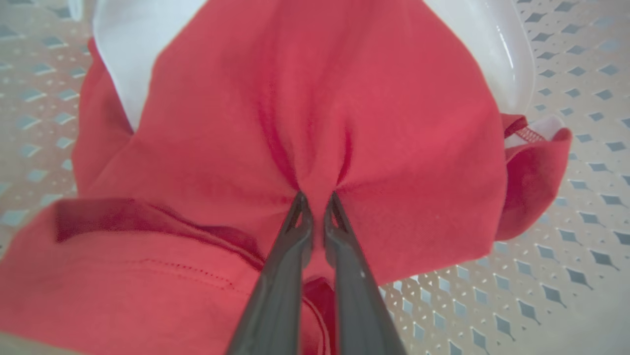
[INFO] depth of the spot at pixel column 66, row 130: 12.4 centimeters
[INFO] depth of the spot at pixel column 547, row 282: 9.6 centimeters
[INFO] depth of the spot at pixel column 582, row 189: 10.3 centimeters
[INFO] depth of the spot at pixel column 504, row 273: 11.0 centimeters
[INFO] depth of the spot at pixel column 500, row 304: 10.4 centimeters
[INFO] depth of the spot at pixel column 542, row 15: 11.2 centimeters
